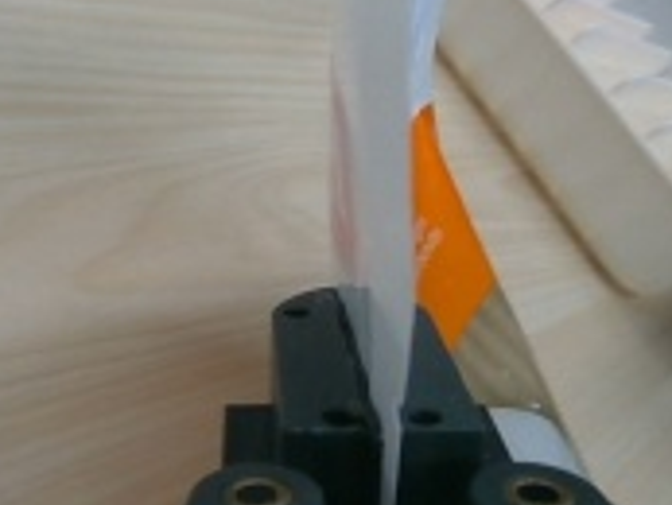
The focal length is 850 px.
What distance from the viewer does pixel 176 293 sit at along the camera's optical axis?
0.206 m

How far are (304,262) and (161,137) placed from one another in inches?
2.17

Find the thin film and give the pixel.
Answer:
(386, 130)

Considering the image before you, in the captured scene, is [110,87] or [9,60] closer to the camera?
[9,60]

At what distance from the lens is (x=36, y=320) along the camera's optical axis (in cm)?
17.4

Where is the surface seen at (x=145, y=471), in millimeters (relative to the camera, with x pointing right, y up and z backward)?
(-39, -45, -168)

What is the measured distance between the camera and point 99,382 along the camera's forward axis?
0.174 metres

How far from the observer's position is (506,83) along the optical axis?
40.3 cm

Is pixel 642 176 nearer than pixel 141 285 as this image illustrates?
No

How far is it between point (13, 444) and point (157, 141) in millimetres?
111

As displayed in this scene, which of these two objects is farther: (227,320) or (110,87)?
(110,87)

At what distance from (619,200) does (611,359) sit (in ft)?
0.246

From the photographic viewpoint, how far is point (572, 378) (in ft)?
1.022

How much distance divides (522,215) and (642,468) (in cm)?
12.1

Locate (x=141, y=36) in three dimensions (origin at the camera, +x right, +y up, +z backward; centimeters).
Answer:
(-6.2, 6.9, -27.0)

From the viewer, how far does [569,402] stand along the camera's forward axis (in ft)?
0.980

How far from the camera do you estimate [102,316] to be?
18.6 centimetres

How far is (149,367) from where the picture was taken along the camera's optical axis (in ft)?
0.610
